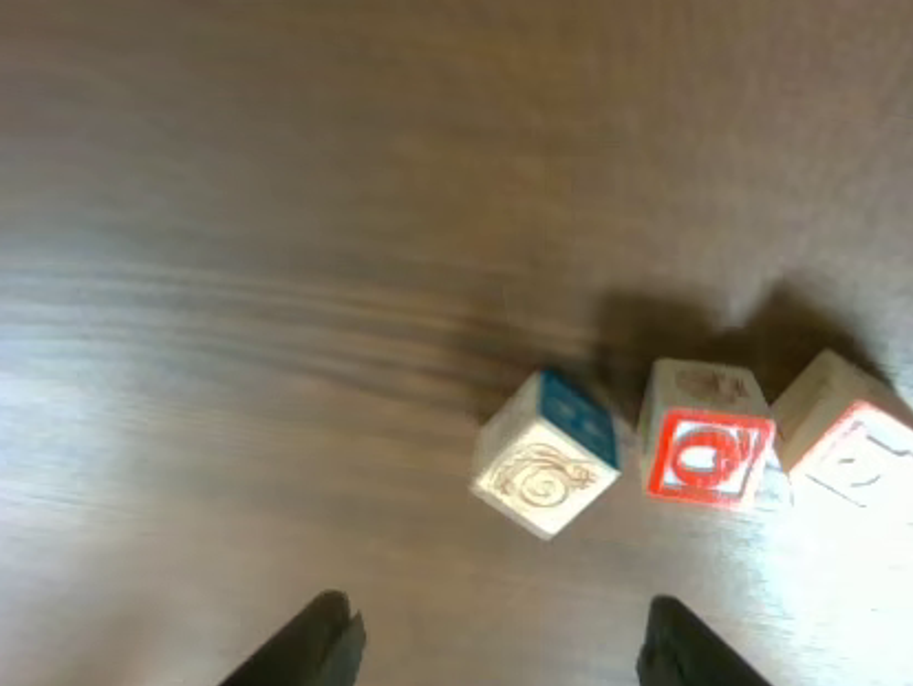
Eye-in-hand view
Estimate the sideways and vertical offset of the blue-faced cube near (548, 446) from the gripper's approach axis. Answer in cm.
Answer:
1.5 centimeters to the right, then 3.6 centimeters down
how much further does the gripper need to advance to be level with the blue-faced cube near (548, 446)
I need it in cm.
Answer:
10.8 centimeters
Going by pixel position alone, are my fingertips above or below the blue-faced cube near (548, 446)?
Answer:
below
